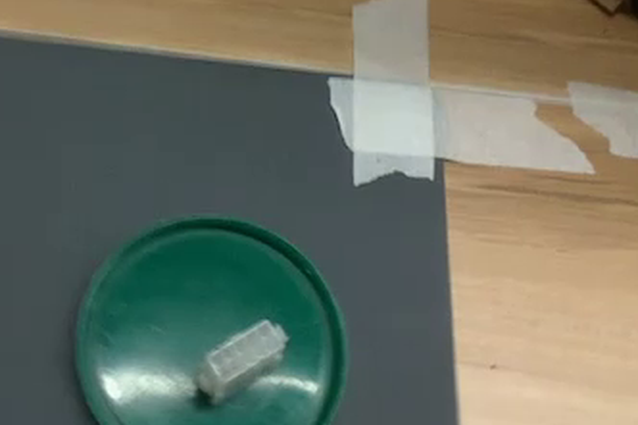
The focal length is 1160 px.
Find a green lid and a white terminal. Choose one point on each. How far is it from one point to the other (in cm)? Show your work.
Green lid: at (166, 320), depth ≈ 37.7 cm
White terminal: at (239, 360), depth ≈ 34.9 cm
Gap across the image ≈ 2.4 cm
Depth gap = 37.7 − 34.9 = 2.8 cm
Straight-line distance = √(gap across the image² + depth gap²) = √(2.4² + 2.8²) = 3.7 cm
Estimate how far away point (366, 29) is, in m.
0.449
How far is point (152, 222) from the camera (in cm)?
39.6
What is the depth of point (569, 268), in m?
0.411
